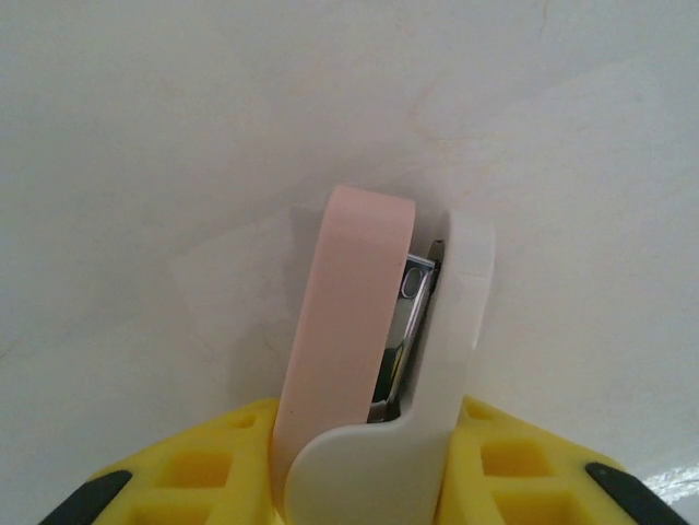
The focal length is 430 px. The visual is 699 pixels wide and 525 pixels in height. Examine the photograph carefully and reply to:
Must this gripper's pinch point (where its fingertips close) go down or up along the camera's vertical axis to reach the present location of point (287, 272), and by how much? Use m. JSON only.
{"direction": "up", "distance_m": 0.032}

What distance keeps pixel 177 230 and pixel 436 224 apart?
57 mm

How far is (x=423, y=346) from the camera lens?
7.3 centimetres

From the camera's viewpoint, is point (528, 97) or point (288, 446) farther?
point (528, 97)

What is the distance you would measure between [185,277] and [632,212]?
0.10 m

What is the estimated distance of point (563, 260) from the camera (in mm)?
96

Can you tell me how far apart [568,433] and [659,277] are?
41 millimetres

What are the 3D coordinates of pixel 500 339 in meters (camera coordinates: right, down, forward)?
(0.034, 0.018, 0.097)

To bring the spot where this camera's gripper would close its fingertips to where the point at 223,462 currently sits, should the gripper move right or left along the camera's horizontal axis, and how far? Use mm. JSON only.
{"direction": "left", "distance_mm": 22}

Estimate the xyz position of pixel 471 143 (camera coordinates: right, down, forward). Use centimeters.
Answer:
(2.7, -2.6, 9.4)

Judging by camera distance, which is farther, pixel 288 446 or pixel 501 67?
pixel 501 67

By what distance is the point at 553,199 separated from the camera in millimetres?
95

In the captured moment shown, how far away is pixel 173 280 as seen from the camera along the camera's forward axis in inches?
3.79

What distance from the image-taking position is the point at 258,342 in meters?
0.10

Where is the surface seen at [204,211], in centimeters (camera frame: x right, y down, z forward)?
(-3.2, -1.1, 9.5)

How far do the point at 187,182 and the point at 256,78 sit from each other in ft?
0.09

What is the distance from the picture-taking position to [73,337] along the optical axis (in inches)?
3.83

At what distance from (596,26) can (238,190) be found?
8.6 cm

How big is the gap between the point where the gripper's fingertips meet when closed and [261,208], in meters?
0.05

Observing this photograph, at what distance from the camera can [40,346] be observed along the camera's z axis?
97 millimetres

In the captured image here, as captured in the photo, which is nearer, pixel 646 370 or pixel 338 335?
pixel 338 335

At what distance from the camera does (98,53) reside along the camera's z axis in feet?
0.30

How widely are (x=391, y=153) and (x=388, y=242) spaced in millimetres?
31

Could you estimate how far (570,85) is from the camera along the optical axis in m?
0.09

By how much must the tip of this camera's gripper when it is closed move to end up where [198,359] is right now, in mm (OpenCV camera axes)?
(-36, -13, 4)
